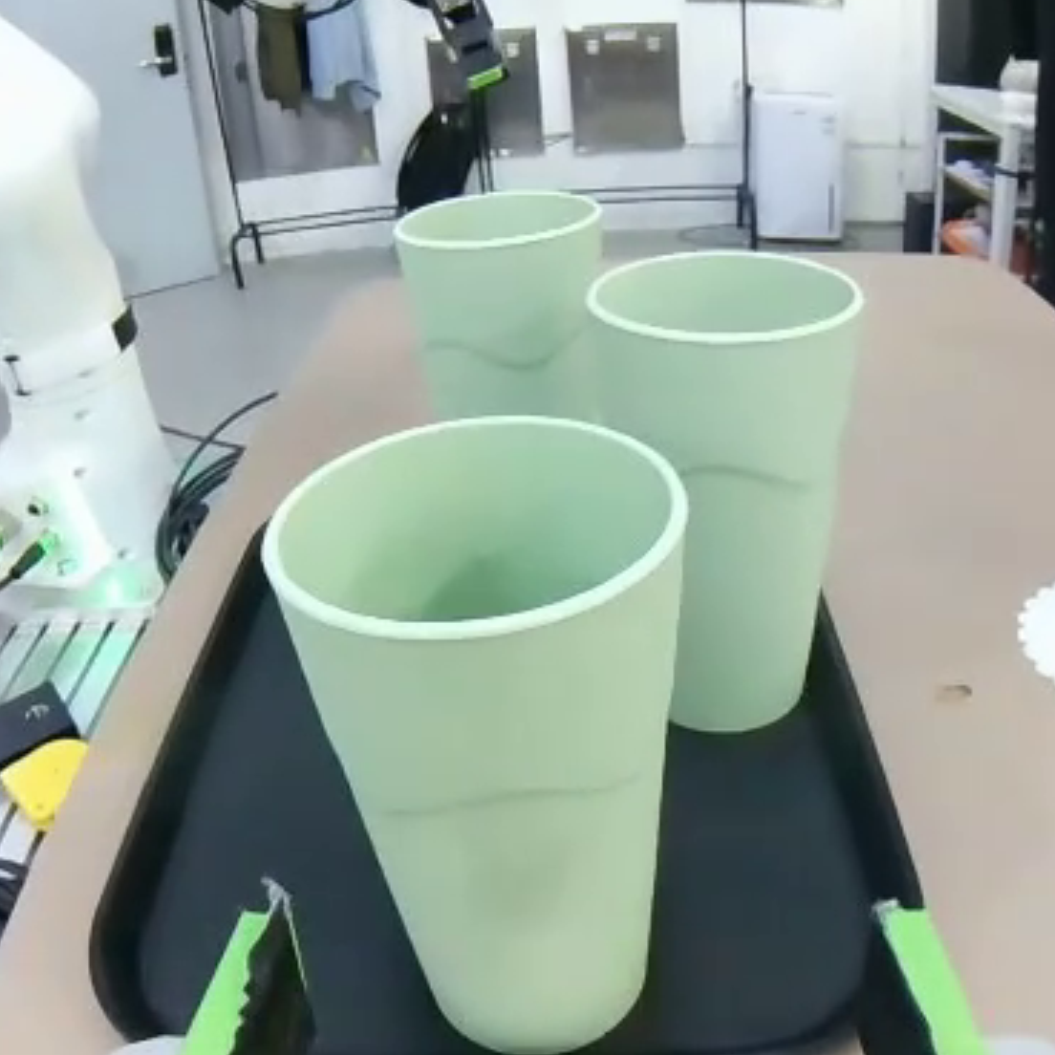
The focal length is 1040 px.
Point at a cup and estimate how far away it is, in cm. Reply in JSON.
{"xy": [474, 574], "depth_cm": 26.2}
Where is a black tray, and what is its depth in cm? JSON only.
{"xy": [784, 847], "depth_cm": 33.6}
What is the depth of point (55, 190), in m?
0.59
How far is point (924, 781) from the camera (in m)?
0.36
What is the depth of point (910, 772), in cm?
36.6
